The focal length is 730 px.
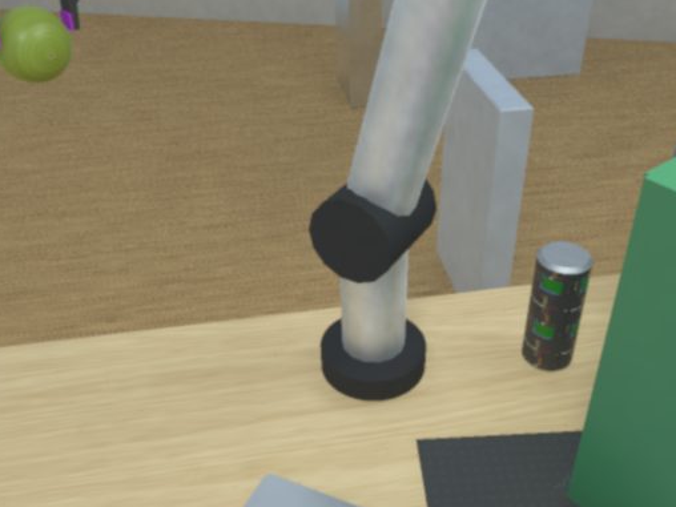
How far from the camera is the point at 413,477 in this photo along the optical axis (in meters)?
0.653

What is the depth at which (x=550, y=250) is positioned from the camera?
2.317 ft

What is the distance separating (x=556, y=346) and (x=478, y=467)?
15.7 cm

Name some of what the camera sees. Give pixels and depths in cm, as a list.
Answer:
- can (555, 305): 70.5 cm

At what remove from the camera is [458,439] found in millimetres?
683

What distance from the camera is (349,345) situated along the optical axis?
0.730 metres

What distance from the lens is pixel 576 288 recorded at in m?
0.692

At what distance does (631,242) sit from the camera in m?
0.477

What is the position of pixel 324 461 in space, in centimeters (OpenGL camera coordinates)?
(-1.2, -19.1, -67.0)

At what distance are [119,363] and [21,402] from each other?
0.327 ft

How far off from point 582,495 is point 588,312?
277 millimetres

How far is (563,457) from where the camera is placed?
2.176 feet

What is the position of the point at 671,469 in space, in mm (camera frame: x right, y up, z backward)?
(241, -156, -520)

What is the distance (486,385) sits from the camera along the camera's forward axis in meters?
0.744
